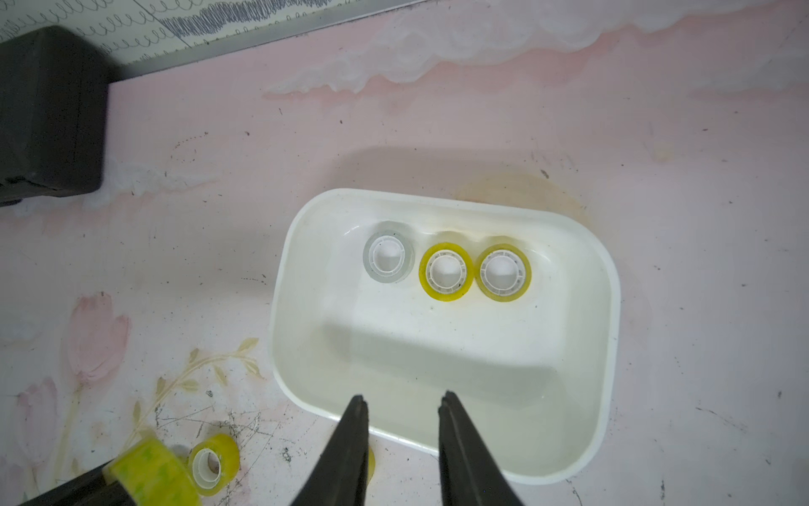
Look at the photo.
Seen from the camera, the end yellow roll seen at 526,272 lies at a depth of twenty-four centimetres.
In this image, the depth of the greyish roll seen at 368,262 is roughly twenty-eight centimetres.
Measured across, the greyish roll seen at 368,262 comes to five centimetres.
